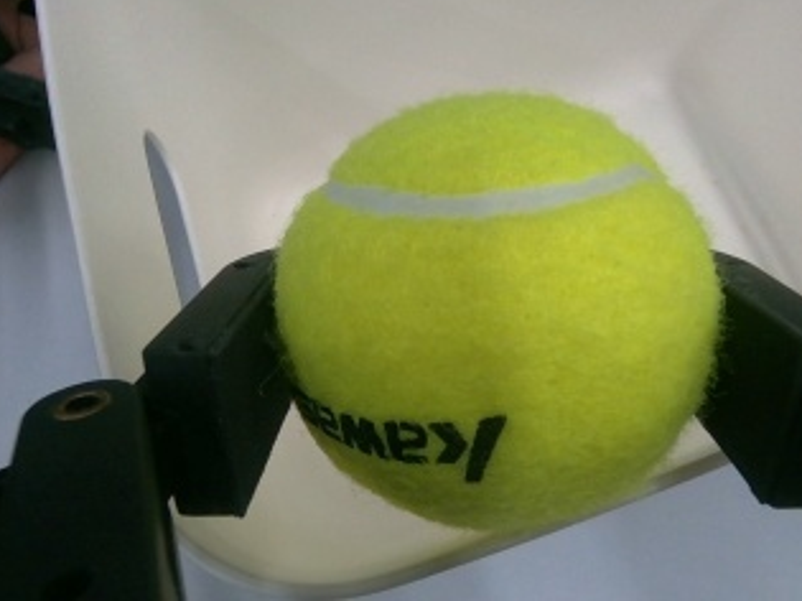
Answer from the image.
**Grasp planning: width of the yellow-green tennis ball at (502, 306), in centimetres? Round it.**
6 cm

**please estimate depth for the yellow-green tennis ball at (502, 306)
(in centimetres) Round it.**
6 cm

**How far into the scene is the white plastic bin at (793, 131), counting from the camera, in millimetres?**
238 mm

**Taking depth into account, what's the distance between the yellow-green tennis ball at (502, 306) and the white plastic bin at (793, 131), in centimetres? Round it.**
24 cm

